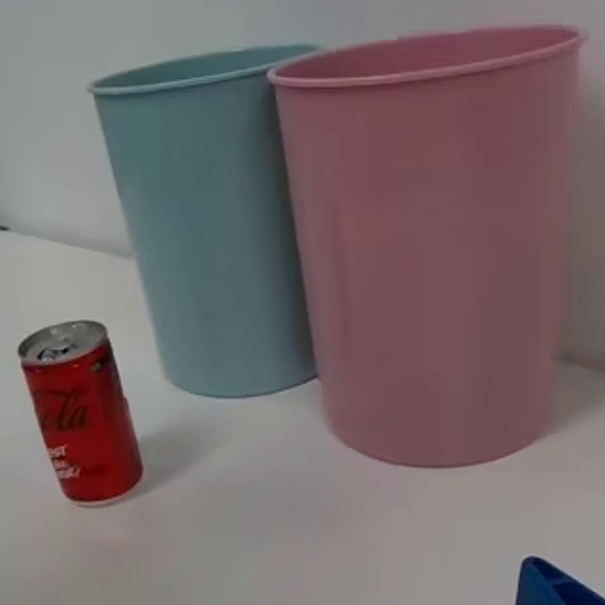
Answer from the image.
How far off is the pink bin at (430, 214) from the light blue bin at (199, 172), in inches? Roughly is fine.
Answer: 6in
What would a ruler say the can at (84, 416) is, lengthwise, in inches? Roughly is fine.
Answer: 4in
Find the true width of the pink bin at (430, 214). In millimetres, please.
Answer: 142mm
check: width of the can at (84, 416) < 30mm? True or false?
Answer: False
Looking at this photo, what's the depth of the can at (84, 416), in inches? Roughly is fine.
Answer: 17in
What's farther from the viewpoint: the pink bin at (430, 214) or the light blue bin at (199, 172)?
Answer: The light blue bin
